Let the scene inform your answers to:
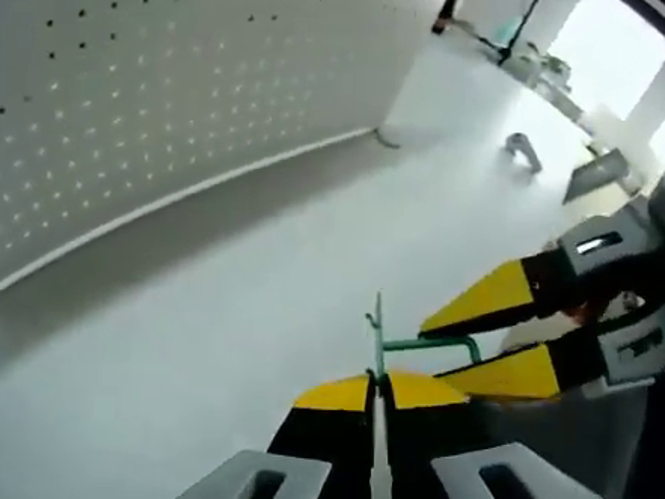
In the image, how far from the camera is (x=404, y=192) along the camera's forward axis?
0.47 metres

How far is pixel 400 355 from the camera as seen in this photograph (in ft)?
1.01

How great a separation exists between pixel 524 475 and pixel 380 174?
465 mm

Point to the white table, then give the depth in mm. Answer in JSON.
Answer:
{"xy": [232, 293], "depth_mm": 303}

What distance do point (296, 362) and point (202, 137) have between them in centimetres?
24.4

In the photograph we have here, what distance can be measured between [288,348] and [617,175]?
958 millimetres

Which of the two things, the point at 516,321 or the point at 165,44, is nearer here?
the point at 516,321

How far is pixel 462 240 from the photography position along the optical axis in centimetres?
44.0

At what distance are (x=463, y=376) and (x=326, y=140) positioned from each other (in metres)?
0.44

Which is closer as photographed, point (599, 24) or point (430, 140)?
point (430, 140)

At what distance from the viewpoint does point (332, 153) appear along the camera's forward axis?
0.47 meters

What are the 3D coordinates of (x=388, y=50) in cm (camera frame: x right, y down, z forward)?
(7.4, -28.5, 39.2)

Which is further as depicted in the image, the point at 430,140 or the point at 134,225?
the point at 430,140

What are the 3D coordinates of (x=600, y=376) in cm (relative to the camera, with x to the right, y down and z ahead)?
(9.8, 5.1, 8.2)

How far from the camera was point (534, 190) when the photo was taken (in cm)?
61.8

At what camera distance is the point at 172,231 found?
32.0 centimetres

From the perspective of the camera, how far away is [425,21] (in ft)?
1.26

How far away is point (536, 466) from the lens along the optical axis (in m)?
0.04

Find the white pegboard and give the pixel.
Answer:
(112, 82)

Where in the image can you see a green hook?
(379, 338)
